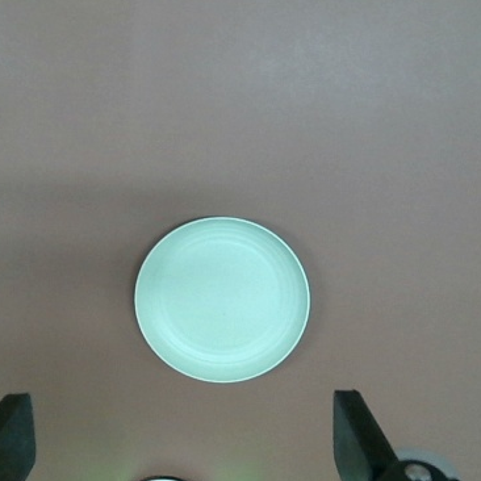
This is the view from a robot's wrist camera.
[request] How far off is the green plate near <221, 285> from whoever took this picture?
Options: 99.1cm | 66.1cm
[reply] 66.1cm
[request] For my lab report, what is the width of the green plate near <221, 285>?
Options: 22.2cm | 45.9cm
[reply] 22.2cm
